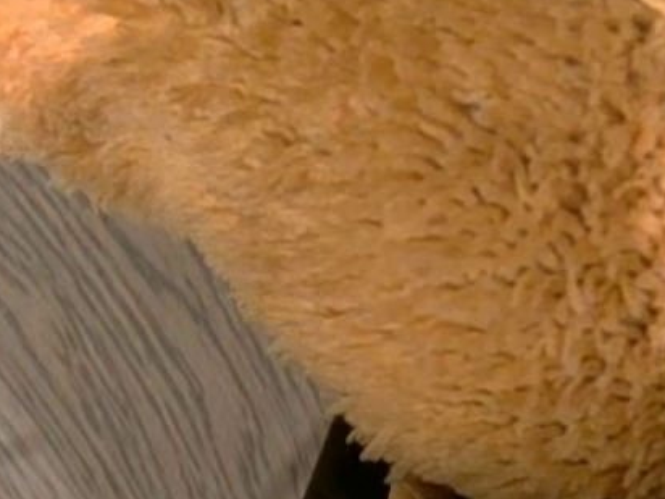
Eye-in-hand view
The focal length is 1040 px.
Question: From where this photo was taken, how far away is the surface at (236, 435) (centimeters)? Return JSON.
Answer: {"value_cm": 27.3}

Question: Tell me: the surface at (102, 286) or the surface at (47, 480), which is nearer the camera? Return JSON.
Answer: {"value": "surface at (102, 286)"}

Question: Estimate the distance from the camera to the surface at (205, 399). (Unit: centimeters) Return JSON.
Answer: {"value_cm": 26.8}

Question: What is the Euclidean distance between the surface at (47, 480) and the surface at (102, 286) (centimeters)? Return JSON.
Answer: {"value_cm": 7.0}

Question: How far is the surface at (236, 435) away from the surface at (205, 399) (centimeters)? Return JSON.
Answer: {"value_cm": 1.3}

